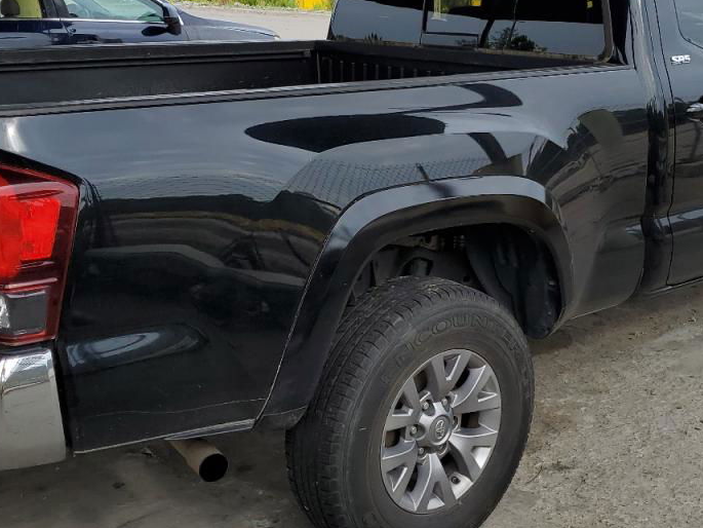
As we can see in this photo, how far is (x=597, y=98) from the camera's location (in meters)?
3.04

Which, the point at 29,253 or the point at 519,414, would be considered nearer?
the point at 29,253

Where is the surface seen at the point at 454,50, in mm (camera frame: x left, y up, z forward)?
(-386, 802, 3736)

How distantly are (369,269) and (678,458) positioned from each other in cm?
128

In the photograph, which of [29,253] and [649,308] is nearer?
[29,253]

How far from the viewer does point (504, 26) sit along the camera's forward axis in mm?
3606

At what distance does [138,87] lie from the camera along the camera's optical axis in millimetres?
3853

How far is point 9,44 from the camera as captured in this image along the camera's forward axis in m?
7.68

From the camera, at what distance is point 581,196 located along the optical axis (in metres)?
3.01

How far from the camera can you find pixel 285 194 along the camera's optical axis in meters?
2.36

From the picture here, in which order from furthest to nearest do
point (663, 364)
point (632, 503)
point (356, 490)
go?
point (663, 364)
point (632, 503)
point (356, 490)

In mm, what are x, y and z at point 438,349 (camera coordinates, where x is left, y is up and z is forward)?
(-230, -224, 2668)

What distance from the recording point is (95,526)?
307 cm

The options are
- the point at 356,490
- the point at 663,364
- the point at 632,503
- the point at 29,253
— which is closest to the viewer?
the point at 29,253

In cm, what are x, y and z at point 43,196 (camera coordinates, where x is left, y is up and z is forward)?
(62, 14, 207)

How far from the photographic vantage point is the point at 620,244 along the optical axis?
3.22m

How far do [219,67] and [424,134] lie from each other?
1.69 m

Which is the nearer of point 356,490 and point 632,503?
point 356,490

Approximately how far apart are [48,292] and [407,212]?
909 millimetres

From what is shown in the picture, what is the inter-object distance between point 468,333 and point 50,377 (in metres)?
1.10

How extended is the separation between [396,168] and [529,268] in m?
0.72

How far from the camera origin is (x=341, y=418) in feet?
8.30

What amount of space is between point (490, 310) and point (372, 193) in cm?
53
